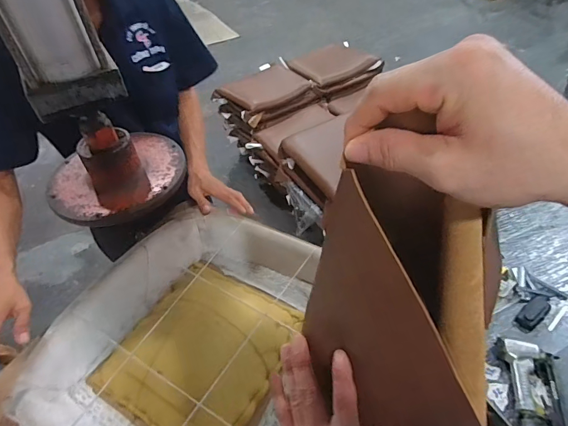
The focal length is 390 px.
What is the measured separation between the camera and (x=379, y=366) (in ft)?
1.200

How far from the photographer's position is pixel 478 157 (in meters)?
0.199

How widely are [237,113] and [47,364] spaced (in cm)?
192.1

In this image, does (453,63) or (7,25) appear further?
(7,25)

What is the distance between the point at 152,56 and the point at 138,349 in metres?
0.578

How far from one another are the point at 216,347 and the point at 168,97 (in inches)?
21.63

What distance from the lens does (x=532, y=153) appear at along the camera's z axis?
193mm

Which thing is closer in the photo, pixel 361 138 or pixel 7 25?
pixel 361 138

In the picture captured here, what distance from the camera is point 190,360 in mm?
725

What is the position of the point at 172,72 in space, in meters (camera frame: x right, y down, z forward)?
(-0.244, -0.306, 0.853)

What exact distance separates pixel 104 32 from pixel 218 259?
0.506 meters

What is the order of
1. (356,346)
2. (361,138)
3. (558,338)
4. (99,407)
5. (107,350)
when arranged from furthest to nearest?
(558,338) > (107,350) > (99,407) > (356,346) > (361,138)

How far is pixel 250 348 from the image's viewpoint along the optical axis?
28.07 inches

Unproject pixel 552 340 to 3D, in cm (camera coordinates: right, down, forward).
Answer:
(68.4, 32.5, 99.1)

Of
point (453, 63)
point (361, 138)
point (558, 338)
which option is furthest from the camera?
point (558, 338)

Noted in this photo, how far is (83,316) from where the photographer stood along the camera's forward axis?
30.48 inches

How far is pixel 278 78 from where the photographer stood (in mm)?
2409

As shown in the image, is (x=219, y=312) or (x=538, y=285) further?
(x=538, y=285)

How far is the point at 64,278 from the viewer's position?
2258mm

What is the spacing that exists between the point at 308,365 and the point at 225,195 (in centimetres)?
56.8

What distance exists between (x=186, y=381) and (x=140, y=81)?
23.33 inches

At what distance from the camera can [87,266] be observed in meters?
2.353

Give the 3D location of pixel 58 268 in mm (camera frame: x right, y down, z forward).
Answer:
(-1280, 312, 2237)
